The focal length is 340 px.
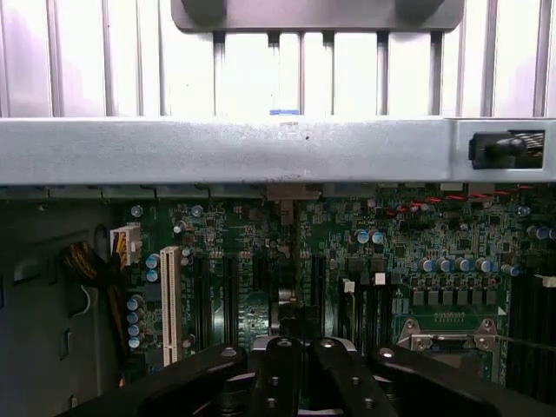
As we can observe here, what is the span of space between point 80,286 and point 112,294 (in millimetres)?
30

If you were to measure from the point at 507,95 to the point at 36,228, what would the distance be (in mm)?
313

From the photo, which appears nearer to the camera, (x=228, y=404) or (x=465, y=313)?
(x=228, y=404)

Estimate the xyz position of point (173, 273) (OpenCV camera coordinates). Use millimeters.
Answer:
(-69, 40, 228)

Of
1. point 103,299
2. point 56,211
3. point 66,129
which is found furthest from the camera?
point 103,299

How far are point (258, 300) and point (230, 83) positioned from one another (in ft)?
0.516

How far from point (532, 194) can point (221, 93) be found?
232 millimetres

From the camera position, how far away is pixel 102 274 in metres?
0.178

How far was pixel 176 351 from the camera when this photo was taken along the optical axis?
0.232m

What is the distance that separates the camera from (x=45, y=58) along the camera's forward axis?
0.244 m

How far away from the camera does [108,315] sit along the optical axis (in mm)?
230

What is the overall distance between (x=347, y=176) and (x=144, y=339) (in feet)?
0.710

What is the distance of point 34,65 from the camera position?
0.244 meters

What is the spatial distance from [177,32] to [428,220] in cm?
22.4

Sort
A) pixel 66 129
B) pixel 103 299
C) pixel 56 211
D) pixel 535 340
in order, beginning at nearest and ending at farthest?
pixel 66 129 < pixel 56 211 < pixel 103 299 < pixel 535 340

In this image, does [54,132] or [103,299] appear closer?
[54,132]

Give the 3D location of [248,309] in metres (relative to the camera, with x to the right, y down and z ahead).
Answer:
(-0.021, 0.069, 0.243)

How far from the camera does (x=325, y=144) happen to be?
8.6 centimetres

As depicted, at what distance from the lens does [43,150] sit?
0.085 meters

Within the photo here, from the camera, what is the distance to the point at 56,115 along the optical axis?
0.811 feet

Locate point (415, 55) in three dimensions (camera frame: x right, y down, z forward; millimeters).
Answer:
(102, -116, 249)

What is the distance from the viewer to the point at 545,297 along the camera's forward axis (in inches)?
9.35

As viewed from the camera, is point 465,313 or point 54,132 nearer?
point 54,132
